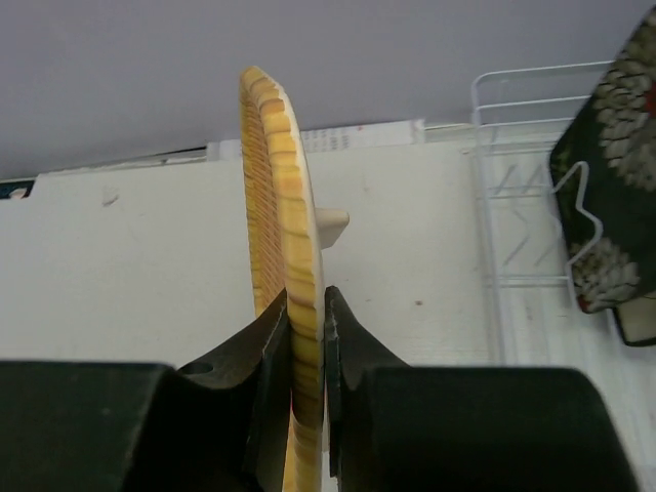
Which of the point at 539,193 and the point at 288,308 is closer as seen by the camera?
the point at 288,308

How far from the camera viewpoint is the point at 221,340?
47.1 centimetres

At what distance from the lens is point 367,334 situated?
0.322 feet

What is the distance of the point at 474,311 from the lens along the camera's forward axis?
429mm

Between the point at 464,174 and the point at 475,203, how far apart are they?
4.2cm

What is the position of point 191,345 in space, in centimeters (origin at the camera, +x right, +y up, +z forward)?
(-16.3, -11.2, 47.6)

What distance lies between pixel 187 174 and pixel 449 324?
0.418 metres

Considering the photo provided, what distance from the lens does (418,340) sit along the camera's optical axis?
1.402 ft

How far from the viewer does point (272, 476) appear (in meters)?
0.088

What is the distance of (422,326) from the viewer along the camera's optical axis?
433 mm

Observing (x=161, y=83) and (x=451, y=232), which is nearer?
(x=451, y=232)

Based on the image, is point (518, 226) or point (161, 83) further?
point (161, 83)

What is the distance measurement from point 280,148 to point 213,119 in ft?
1.658

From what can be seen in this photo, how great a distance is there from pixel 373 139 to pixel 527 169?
201 millimetres

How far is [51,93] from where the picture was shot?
20.44 inches

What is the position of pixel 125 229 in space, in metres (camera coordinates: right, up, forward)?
(-0.289, 0.033, 0.568)

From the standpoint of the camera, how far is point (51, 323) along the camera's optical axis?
52.7cm
